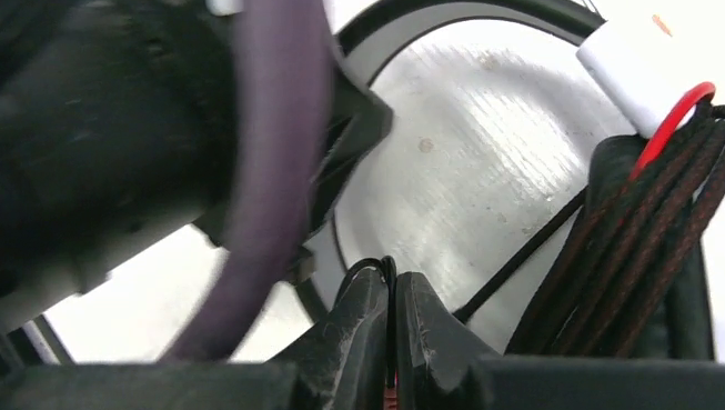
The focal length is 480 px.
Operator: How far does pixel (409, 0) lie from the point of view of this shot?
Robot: The camera is 15 cm from pixel (409, 0).
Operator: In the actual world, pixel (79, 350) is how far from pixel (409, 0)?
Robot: It comes to 27 cm.
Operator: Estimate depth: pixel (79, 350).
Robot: About 29 cm.
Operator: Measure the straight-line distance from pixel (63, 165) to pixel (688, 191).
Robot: 14 cm or so.
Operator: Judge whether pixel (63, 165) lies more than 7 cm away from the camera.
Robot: yes
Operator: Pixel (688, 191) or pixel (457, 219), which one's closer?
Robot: I'd say pixel (688, 191).
